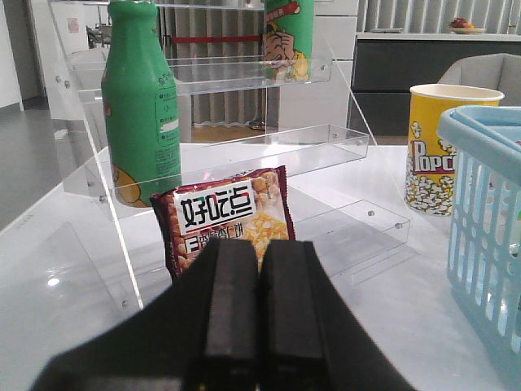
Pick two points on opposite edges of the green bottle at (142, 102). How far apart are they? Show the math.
Real size ~ 6.3 cm
Edges: (104, 105), (177, 100)
Size in pixels = sqrt((177 - 104)**2 + (105 - 100)**2) = 73 px
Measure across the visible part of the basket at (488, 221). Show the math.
Real size ~ 22.1 cm
Edges: (479, 105), (479, 336)
Size in pixels = 336 - 105 = 231 px
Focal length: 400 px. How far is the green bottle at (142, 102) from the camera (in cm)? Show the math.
Distance = focal length * real size / size in pixels = 400 * 6.3 / 73 = 34.5 cm
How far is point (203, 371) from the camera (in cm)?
6.8
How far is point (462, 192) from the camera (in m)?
0.38
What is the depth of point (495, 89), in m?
1.57
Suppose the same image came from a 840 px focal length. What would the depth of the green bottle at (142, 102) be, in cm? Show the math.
Distance = focal length * real size / size in pixels = 840 * 6.3 / 73 = 72.5 cm
